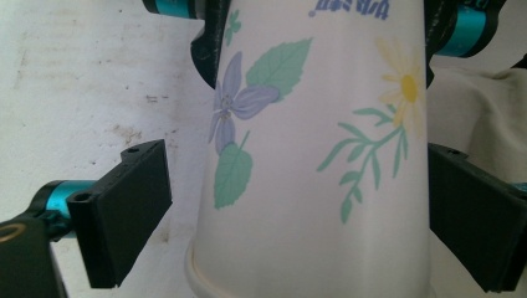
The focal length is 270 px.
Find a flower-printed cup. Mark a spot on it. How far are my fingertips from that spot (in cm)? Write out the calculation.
Where the fingertips would meet: at (288, 164), depth ~ 11.2 cm
Flower-printed cup: at (312, 231), depth ~ 5.1 cm
Forward = object depth - fingertip depth = 5.1 - 11.2 = -6.1 cm
Right of the fingertips ~ -0.1 cm
Down from the fingertips ~ 0.9 cm
Total distance = sqrt(forward**2 + right**2 + down**2) = sqrt((-6.1)**2 + (-0.1)**2 + 0.9**2) = 6.2 cm
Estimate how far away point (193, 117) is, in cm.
19.5
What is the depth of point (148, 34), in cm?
21.1
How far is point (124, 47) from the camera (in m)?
0.207
